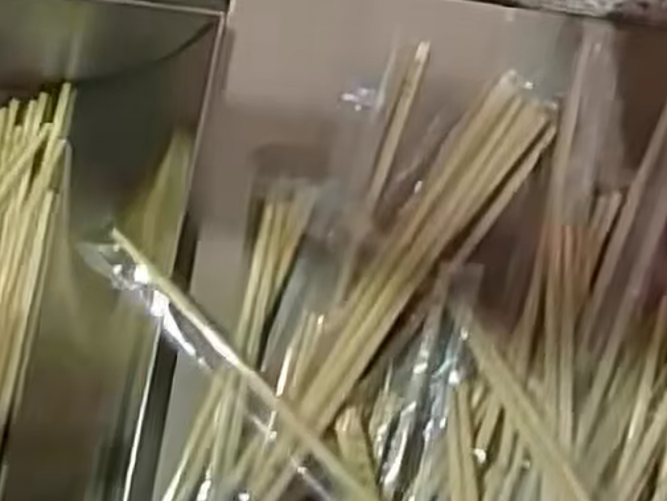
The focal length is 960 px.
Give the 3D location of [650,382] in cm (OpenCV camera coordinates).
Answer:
(14.7, 6.1, 44.5)

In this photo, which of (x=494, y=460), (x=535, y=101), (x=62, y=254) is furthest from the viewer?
(x=62, y=254)

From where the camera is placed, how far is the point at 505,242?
483 mm

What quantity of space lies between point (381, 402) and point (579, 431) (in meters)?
0.090

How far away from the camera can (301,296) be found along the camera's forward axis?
1.529ft

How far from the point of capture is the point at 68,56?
602mm

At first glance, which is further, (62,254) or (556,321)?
(62,254)

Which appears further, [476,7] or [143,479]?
[476,7]

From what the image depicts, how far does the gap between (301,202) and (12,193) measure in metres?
0.194

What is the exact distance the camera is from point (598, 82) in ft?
1.656

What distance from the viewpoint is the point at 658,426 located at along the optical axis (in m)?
0.437

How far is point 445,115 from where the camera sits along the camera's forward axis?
498mm

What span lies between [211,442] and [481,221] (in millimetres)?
170

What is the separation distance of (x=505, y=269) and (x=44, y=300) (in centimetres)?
26.6

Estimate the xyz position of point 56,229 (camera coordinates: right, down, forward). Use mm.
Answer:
(-164, -12, 571)

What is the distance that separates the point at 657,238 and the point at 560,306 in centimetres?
6.5

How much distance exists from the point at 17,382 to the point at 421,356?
0.232 m

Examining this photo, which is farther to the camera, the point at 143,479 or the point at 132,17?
the point at 132,17

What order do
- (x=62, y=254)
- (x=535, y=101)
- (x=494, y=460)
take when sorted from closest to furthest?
(x=494, y=460), (x=535, y=101), (x=62, y=254)

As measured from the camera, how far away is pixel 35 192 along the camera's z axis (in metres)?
0.569

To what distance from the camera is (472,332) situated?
17.80 inches

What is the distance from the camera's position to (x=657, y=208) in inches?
18.90

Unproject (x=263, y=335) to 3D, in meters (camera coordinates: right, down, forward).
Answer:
(-0.033, 0.040, 0.457)
